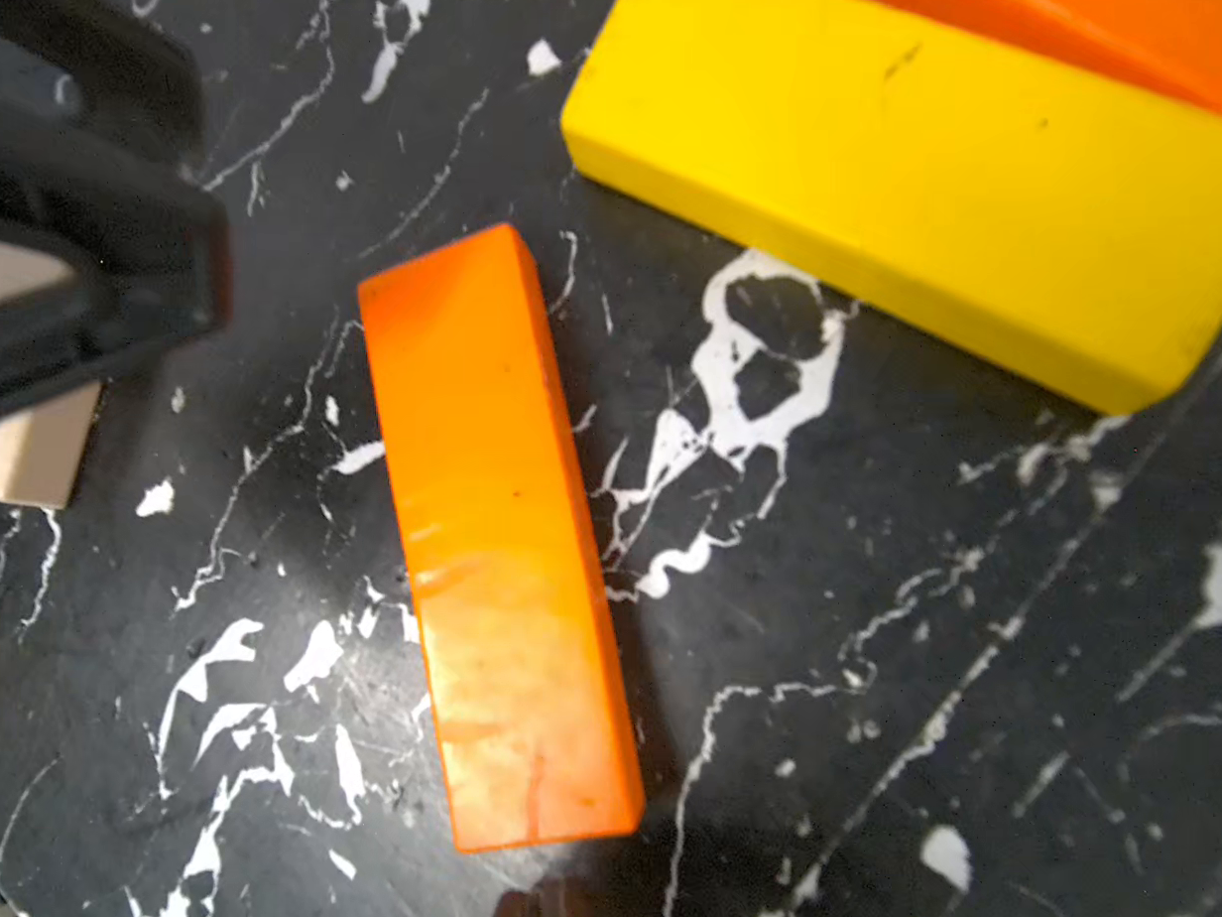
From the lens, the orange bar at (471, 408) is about 10.4 cm away.
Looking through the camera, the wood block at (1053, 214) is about 8.5 cm away.
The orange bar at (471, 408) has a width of 2.9 cm.
